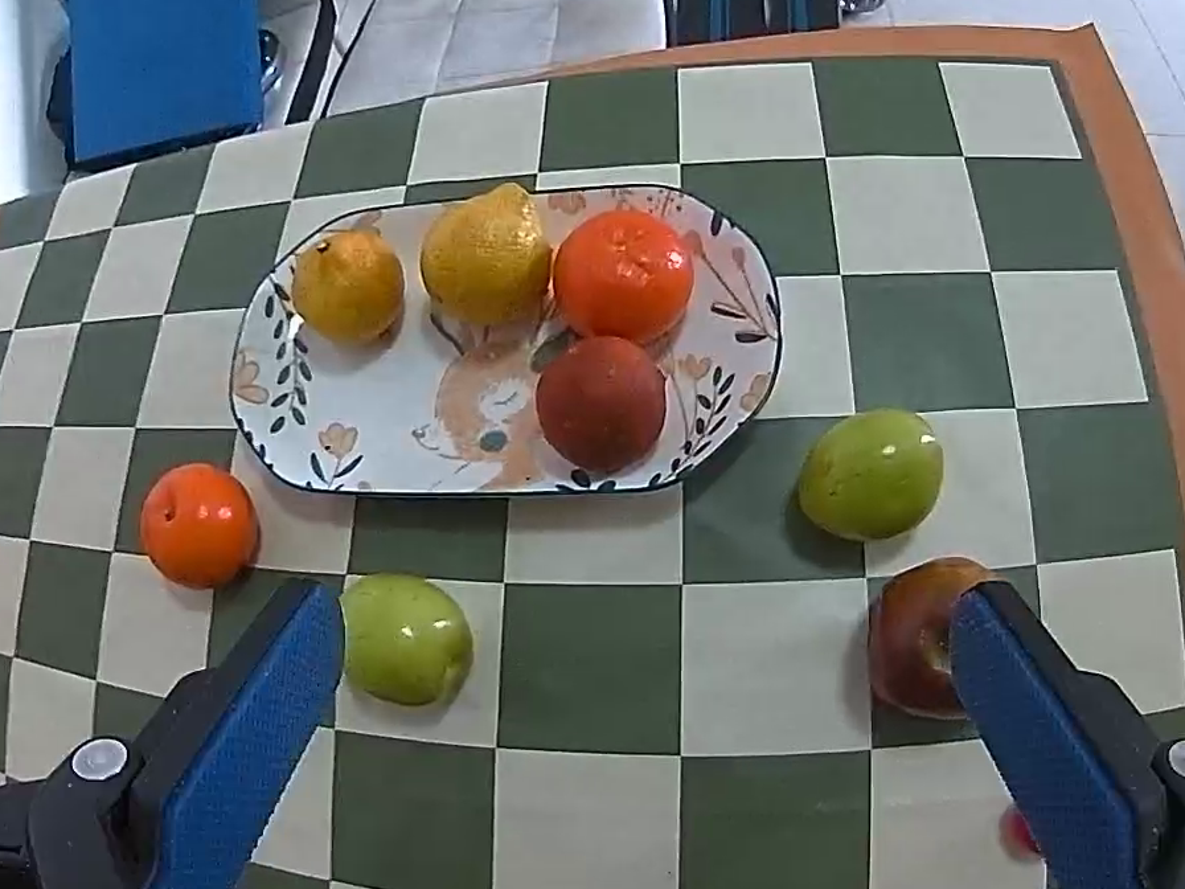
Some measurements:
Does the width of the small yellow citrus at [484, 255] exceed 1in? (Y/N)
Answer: Y
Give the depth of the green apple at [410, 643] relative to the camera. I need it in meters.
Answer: 0.299m
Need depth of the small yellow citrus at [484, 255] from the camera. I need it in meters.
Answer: 0.352m
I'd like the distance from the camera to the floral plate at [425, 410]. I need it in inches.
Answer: 15.1in
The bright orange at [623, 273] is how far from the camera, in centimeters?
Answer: 34.5cm
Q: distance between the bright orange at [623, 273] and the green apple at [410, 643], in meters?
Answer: 0.176m
